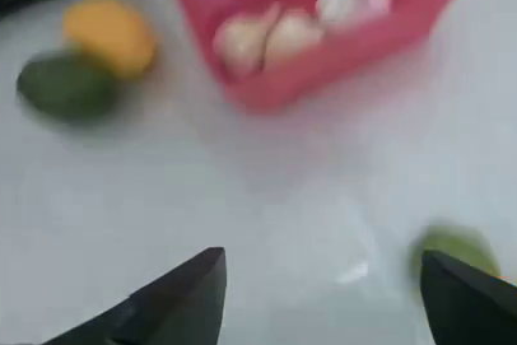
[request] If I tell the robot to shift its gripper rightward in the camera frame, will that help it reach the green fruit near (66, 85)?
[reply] No.
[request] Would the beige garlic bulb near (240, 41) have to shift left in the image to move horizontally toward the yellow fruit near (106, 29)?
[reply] Yes.
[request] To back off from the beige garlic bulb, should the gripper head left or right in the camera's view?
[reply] Right.
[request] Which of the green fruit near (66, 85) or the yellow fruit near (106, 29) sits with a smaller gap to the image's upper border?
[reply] The yellow fruit.
